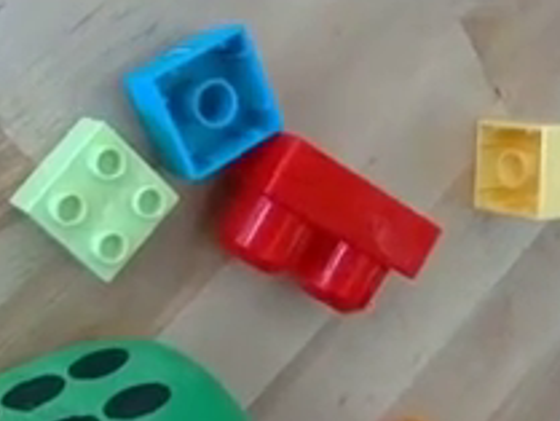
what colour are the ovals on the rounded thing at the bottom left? black
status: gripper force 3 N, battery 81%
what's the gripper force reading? The gripper force is 3 N.
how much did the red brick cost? Can't tell the red brick's price from a photo.
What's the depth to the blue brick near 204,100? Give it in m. about 0.248 m
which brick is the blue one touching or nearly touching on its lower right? the red brick
